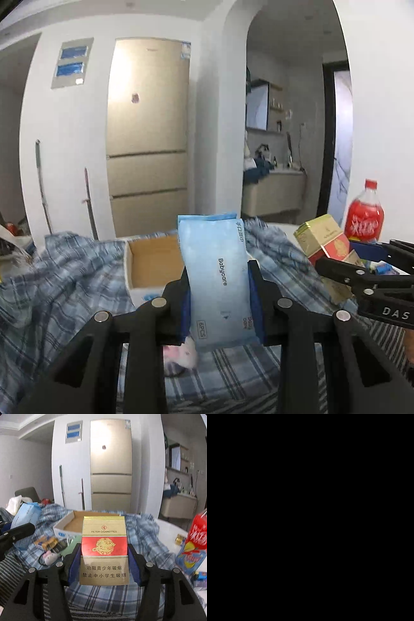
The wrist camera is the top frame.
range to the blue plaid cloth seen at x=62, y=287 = 267 mm.
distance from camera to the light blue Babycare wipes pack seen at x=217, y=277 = 97 mm.
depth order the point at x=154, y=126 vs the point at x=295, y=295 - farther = The point at x=154, y=126.
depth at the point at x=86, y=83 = 1175 mm.
